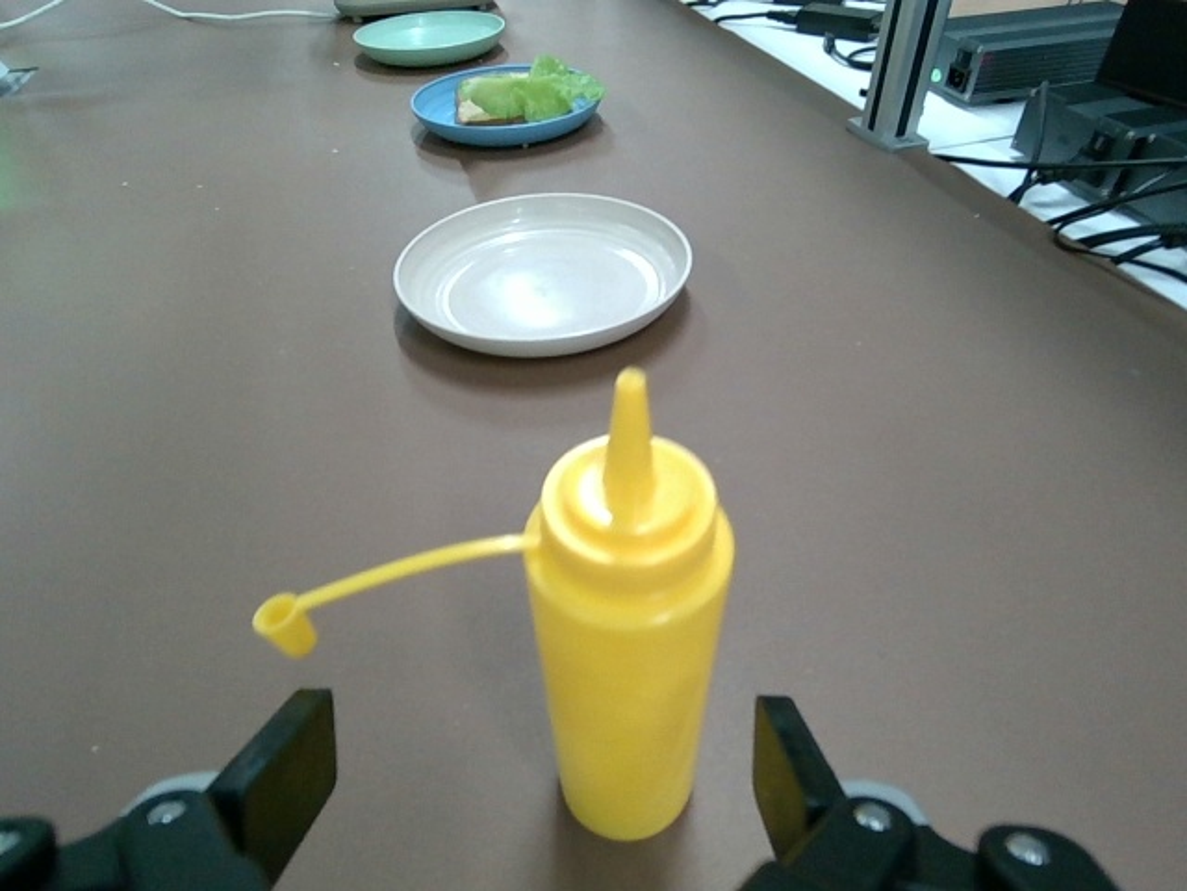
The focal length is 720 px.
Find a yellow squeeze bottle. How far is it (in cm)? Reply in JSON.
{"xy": [627, 561], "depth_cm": 14.3}
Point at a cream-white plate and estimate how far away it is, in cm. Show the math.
Location: (529, 273)
Endpoints: (394, 274), (687, 274)
Span in pixels = 687 − 394 = 293 px
Actual span ≈ 19.6 cm
Depth = focal length × actual span / span in pixels = 720 × 19.6 / 293 = 48.2 cm
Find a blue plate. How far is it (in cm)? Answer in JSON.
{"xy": [434, 103], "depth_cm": 75.8}
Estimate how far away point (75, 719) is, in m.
0.281
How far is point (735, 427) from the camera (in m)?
0.393
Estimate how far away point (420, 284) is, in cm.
49.5
